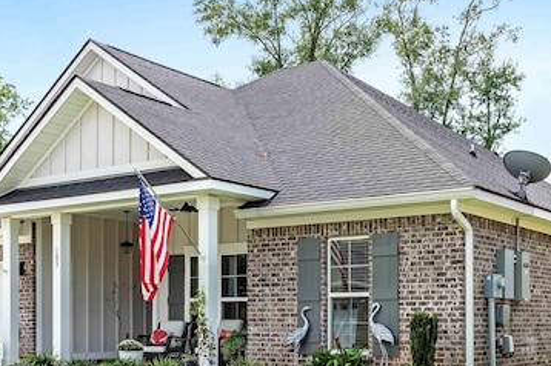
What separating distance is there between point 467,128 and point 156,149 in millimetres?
20503

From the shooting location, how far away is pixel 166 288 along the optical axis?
1698cm

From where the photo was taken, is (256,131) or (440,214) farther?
(256,131)

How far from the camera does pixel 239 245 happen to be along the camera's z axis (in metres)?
15.4

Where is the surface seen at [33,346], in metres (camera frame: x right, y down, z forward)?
(-4.88, 3.30, 16.87)

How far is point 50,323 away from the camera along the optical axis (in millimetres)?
17187

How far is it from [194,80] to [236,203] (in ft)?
19.6

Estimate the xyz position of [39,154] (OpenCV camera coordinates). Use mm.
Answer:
(-4393, -530, 15697)

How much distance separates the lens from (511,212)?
13178 millimetres

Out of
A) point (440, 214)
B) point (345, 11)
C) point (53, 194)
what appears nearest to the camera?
point (440, 214)

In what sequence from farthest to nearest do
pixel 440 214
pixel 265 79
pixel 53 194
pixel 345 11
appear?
pixel 345 11 → pixel 265 79 → pixel 53 194 → pixel 440 214

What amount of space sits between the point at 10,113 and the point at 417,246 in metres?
31.8

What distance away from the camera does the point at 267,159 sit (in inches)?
597

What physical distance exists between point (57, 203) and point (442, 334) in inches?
269

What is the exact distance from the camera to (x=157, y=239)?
41.9 ft

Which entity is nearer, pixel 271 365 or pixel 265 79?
pixel 271 365

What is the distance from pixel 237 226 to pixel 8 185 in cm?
439

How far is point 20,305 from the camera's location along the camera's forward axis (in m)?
17.1

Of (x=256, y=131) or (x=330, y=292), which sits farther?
(x=256, y=131)

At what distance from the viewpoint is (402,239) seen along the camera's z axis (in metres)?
12.5

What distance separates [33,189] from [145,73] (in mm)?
3439

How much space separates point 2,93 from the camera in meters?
40.0

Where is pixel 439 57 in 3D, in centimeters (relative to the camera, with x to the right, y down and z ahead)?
(613, -470, 3237)
